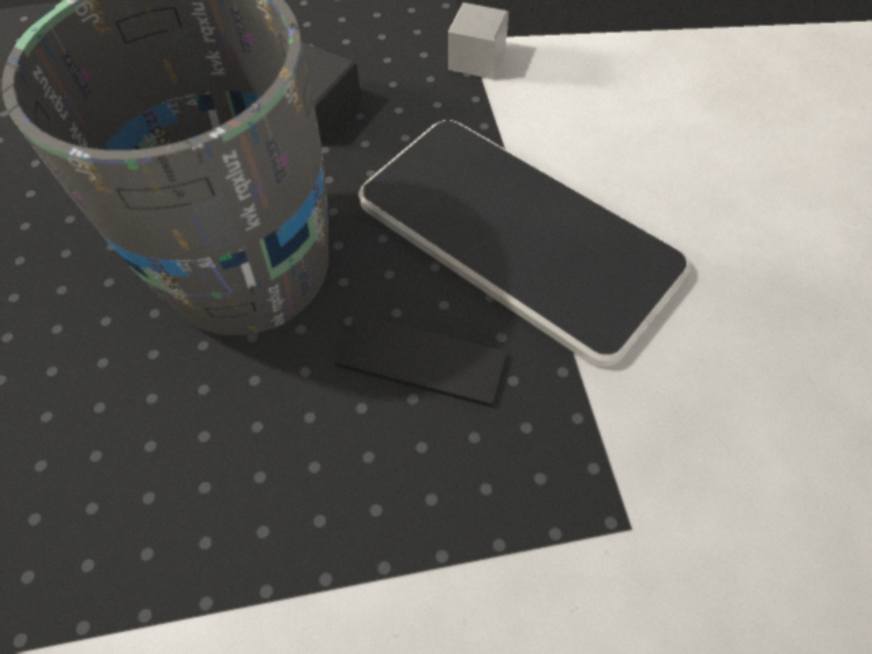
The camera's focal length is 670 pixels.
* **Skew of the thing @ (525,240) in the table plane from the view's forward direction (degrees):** 48°
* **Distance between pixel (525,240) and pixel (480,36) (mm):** 126 millimetres
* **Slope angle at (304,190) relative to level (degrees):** 87°
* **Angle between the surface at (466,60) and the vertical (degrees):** 0°
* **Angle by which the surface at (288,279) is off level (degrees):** 83°
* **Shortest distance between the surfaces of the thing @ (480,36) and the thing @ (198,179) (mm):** 122 millimetres
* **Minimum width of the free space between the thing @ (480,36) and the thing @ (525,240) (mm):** 44 millimetres
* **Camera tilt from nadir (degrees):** 31°
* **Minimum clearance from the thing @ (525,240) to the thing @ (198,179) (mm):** 23 millimetres
